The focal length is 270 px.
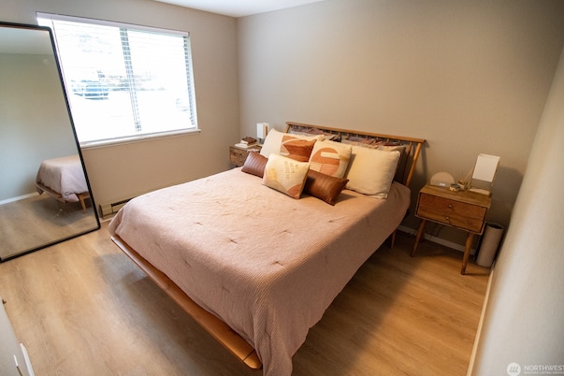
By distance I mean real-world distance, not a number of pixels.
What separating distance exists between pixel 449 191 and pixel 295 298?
1.72 meters

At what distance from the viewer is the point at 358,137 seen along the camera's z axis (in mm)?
2938

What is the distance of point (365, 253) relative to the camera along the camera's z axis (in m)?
2.00

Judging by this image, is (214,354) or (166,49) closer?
(214,354)

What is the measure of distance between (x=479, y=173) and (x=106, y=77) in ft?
11.9

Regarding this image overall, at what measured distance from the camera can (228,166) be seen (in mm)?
4272

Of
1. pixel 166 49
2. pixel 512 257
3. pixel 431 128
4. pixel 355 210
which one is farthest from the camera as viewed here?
pixel 166 49

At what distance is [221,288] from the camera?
1.40 m

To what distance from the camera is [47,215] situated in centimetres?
262

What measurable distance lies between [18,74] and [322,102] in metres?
2.84

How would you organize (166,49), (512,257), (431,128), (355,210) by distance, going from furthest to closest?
(166,49) > (431,128) > (355,210) > (512,257)

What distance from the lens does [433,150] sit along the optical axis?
2.56 metres

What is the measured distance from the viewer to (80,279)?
2143 mm

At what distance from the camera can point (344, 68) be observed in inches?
113

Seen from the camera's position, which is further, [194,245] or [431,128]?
[431,128]

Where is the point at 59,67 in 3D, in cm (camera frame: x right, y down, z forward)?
(-200, -108, 239)

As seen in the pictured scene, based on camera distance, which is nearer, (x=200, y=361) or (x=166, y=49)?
(x=200, y=361)

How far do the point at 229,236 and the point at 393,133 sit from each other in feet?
6.50

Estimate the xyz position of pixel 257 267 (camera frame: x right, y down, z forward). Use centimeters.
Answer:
(-13, 41, 138)

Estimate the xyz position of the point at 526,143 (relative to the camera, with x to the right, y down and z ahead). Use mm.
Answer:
(1895, -346, 2133)

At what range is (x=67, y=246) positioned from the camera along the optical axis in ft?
8.41

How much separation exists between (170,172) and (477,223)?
337 centimetres

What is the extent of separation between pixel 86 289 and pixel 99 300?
0.65 feet
